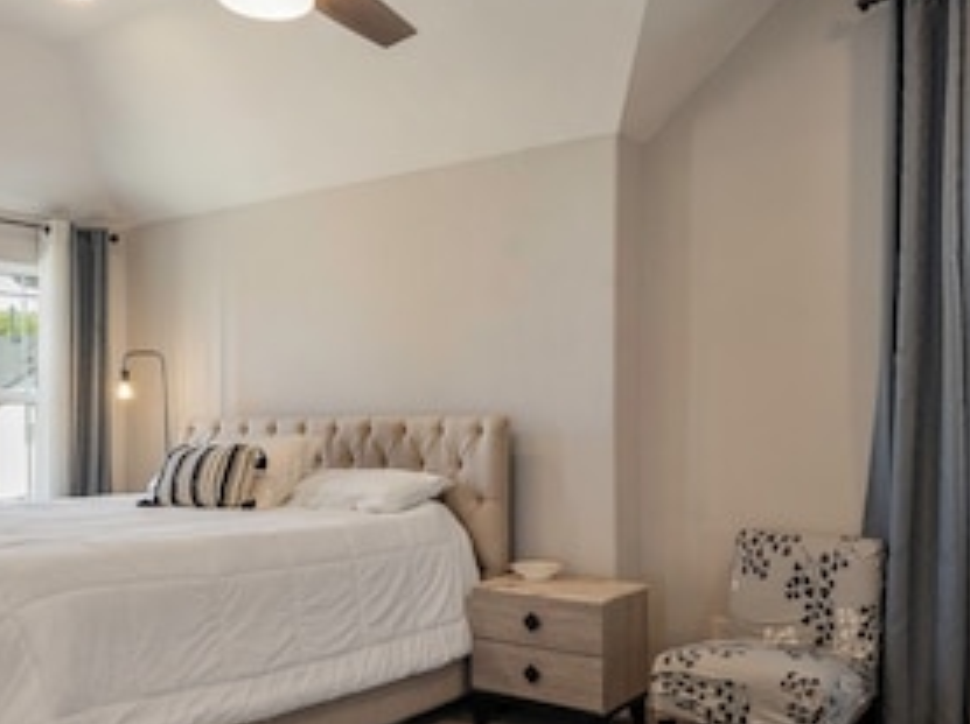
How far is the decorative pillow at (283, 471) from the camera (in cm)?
455.3
